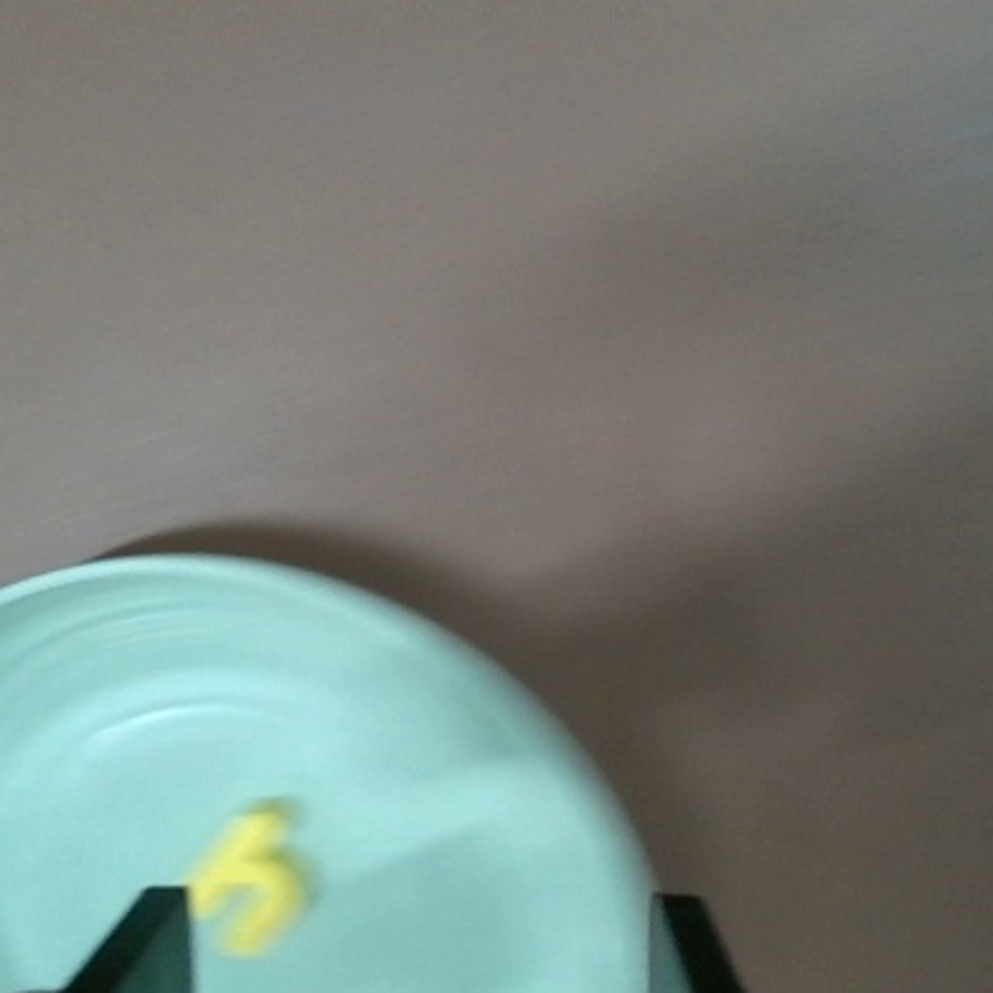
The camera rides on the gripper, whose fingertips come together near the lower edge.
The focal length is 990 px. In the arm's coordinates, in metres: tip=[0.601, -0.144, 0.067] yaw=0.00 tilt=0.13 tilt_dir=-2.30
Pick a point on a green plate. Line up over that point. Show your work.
Green plate: at (407, 862)
Going straight down, the gripper lands at: (464, 806)
Error right in the picture ≈ -0.014 m
Error up in the picture ≈ -0.015 m
Picture right, in the arm's axes = (cos(yaw), sin(yaw)) = (cos(0.00), sin(0.00)) = (1.000, 0.000)
Picture up, in the arm's axes = (-sin(yaw), cos(yaw)) = (0.000, 1.000)
Move = error right · picture right + error up · picture up = -0.014 · (1.000, 0.000) + (-0.015) · (0.000, 1.000) = (-0.014, -0.015) m
Target = tip + move = (0.601, -0.144) + (-0.014, -0.015) = (0.587, -0.159) m
Distance to move = √((-0.014)² + (-0.015)²) = 0.021 m
Lined up to begin with (within 0.02 m)? 0.021 ≥ 0.02, so no
